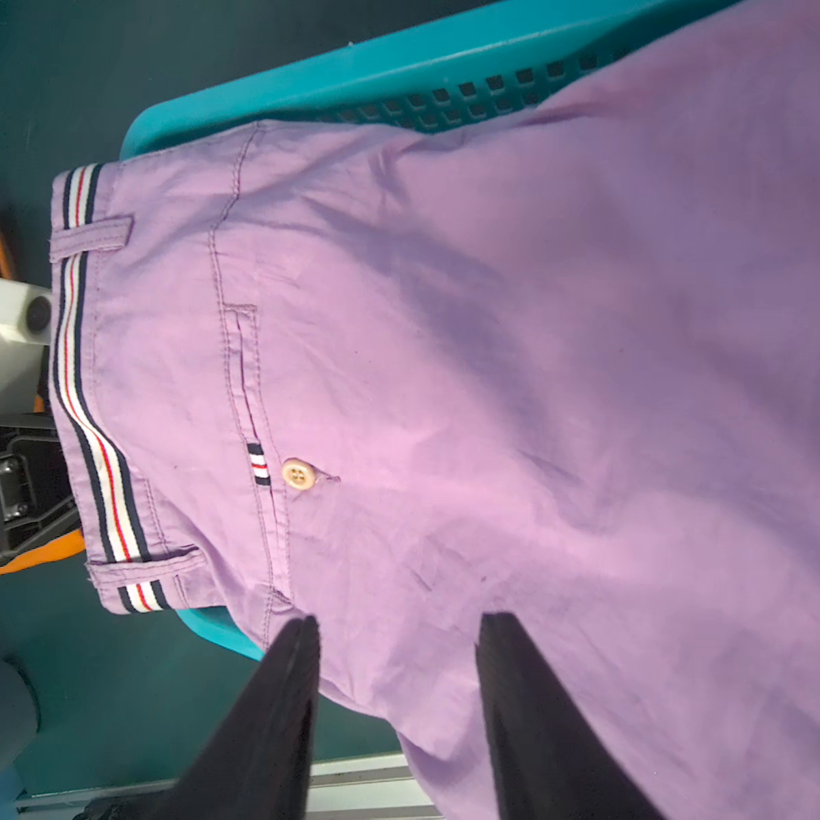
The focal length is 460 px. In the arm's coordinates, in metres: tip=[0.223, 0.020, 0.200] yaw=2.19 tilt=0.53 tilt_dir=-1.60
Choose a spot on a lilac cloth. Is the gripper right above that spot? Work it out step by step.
Lilac cloth: at (514, 354)
Spot straight below the gripper: (479, 520)
Offset right in the picture: about 0.008 m
Offset up in the picture: about 0.054 m
Picture right, in the arm's axes = (cos(yaw), sin(yaw)) = (cos(2.19), sin(2.19)) = (-0.580, 0.814)
Picture up, in the arm's axes = (-sin(yaw), cos(yaw)) = (-0.814, -0.580)
Move = offset right * picture right + offset up * picture up = 0.008 * (-0.580, 0.814) + 0.054 * (-0.814, -0.580) = (-0.049, -0.025) m
New position = tip + move = (0.223, 0.020) + (-0.049, -0.025) = (0.174, -0.005) m
Length of the move = sqrt((-0.049)^2 + (-0.025)^2) = 0.055 m
Lined up (within 0.02 m)? 0.055 >= 0.02, so no
